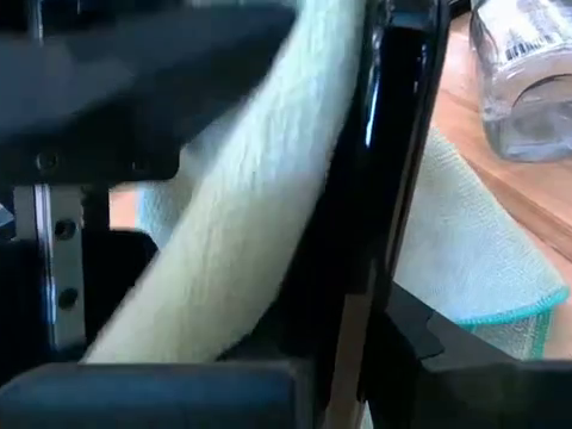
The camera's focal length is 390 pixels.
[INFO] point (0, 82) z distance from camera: 0.094 metres
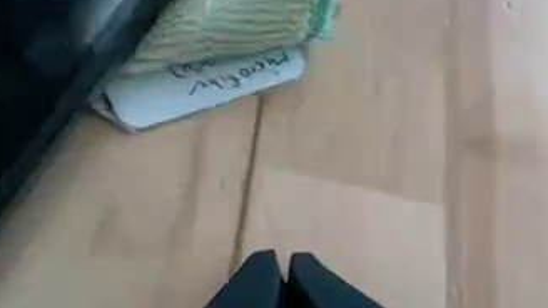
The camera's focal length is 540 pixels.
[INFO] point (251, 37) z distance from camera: 0.126 metres
